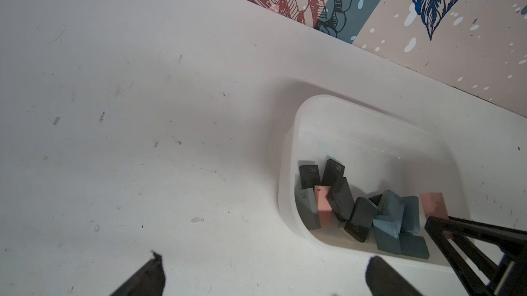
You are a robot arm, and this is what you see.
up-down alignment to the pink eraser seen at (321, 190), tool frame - down: 7.3cm
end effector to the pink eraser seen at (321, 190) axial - 14.5cm
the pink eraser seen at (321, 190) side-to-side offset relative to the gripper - right: 7.2cm
